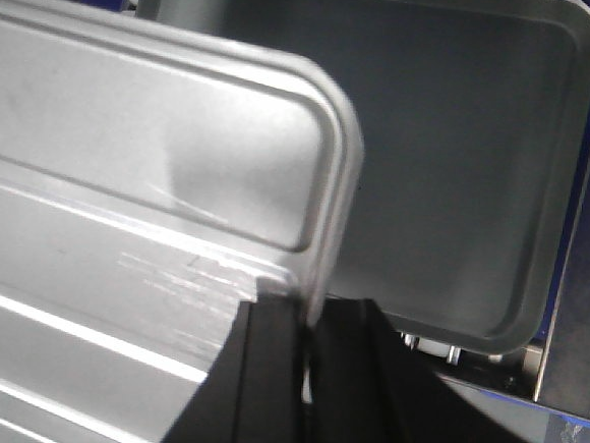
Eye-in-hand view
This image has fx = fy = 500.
<question>Distance between the point at (509,386) and the point at (437,167) please
Measure in cm. Just the number.</question>
<answer>14.5</answer>
<question>which one is more distant the point at (509,386) or the point at (75,442)</question>
<answer>point at (509,386)</answer>
<question>Compute the depth of the point at (259,225) in camera coordinates. Measure in cm. Just the number.</question>
<answer>12.8</answer>
<question>Quick one: the point at (448,428) nearer the lens than the point at (437,167)? Answer yes or no.</question>
<answer>Yes.</answer>
